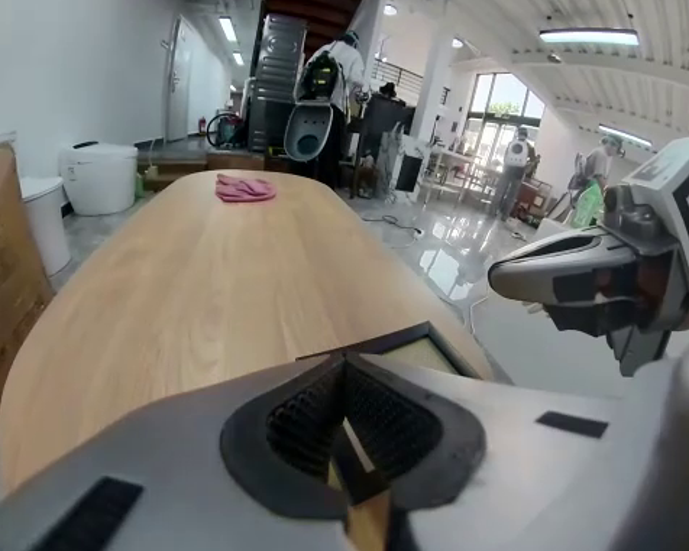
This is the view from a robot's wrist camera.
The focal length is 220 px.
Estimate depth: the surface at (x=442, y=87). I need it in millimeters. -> 2069 mm.
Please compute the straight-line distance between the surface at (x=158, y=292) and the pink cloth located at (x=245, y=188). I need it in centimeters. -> 36.7 cm.
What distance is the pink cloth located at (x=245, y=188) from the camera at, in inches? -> 18.8 in.
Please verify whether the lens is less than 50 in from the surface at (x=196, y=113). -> No.
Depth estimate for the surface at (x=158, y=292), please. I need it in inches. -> 7.8 in.
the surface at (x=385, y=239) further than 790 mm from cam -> Yes.
